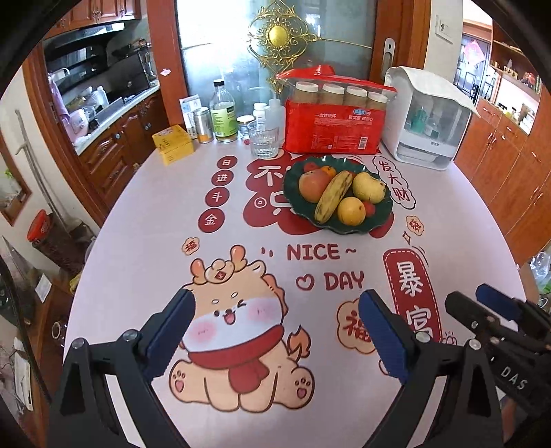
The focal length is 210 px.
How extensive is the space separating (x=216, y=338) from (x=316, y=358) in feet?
0.476

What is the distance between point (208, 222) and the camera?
15.93 inches

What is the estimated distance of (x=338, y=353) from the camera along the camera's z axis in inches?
10.12

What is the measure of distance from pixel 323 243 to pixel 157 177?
1.518 feet

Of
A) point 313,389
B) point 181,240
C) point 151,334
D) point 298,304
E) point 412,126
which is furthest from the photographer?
point 412,126

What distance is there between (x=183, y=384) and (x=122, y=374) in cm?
25.7

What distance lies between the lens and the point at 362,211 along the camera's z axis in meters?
0.356

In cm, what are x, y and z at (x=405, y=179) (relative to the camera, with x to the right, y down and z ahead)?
(36.1, -14.9, 49.2)

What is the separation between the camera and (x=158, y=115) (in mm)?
1580

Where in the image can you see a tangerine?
(327, 171)

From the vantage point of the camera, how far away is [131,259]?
1.153 ft

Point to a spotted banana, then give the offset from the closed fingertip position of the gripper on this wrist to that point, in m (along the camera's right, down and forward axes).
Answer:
[333,195], offset (0.105, -0.102, 0.232)

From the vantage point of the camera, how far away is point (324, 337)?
0.273 metres

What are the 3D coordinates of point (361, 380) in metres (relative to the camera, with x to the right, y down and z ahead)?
(0.122, 0.207, 0.229)

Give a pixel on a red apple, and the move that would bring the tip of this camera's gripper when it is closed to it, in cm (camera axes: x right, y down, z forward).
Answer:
[312, 184], offset (7.3, -12.7, 25.9)

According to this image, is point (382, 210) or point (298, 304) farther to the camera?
point (382, 210)

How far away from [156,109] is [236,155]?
5.617 ft

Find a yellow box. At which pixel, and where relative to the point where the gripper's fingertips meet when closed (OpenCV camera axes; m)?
[173,145], offset (-0.290, -0.289, 0.392)

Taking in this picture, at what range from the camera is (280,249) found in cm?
36.4

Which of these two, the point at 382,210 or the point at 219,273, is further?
the point at 382,210

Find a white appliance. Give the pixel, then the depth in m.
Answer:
[425,121], 0.429 m

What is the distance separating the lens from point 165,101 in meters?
0.544

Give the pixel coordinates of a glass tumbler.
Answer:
(263,140)
